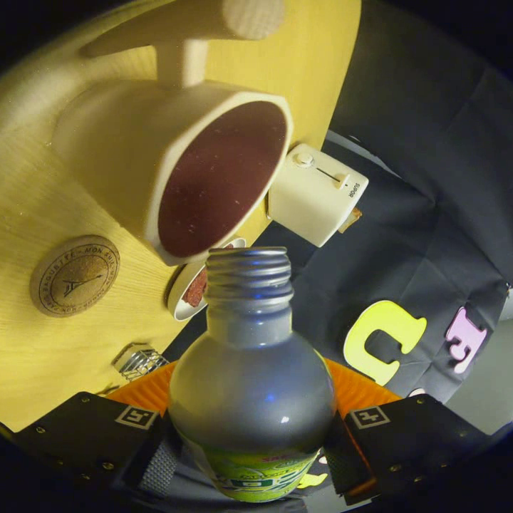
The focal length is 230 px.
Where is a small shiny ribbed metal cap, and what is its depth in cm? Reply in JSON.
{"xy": [250, 276], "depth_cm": 7.7}
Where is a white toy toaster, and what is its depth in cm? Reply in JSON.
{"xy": [316, 192], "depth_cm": 37.4}
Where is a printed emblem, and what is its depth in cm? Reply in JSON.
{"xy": [75, 276], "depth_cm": 16.3}
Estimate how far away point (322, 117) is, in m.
0.401
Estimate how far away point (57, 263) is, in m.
0.138
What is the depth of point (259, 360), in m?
0.074
